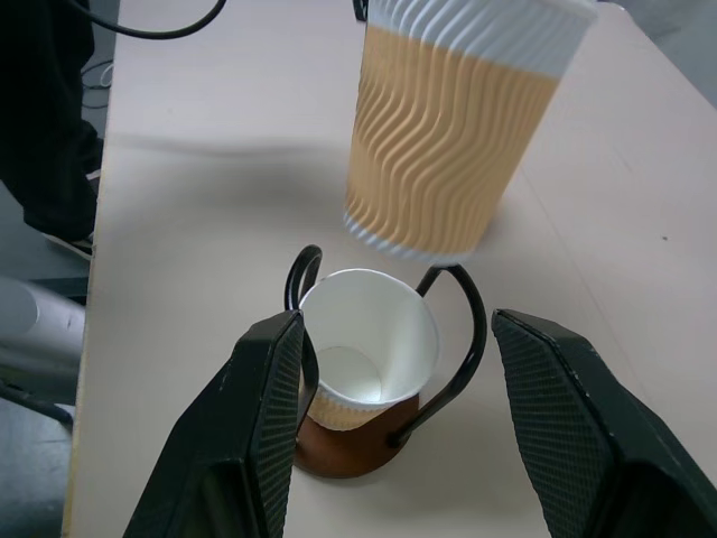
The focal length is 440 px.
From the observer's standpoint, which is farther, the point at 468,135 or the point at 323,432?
the point at 323,432

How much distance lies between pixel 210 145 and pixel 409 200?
0.973 feet

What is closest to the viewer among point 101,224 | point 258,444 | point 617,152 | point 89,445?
point 258,444

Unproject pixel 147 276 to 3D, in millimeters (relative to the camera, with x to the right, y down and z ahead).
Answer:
(-149, 6, 321)

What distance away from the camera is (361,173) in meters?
0.166

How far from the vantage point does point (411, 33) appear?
12.9cm

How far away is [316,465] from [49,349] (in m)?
0.334

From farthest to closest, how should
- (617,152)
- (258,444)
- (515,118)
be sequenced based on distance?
(617,152), (515,118), (258,444)

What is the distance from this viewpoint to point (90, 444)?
0.845ft

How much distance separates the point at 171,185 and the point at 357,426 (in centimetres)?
24.6

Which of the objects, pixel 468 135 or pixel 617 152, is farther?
pixel 617 152

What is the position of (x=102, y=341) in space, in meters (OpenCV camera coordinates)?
(-0.164, 0.048, 0.289)

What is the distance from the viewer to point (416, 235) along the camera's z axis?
0.167 m

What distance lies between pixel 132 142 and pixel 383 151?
1.033ft

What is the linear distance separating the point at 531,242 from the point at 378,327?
22.1 cm

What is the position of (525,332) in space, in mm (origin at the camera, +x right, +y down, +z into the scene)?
(34, 12, 87)

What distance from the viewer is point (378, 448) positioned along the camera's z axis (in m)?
0.274

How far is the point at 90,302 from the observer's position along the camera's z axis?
301 mm

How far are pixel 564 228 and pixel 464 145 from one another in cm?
34.1

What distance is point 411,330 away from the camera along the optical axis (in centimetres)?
24.2

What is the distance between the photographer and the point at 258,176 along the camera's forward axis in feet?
1.284

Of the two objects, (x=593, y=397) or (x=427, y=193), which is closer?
(x=593, y=397)

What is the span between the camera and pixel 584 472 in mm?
66
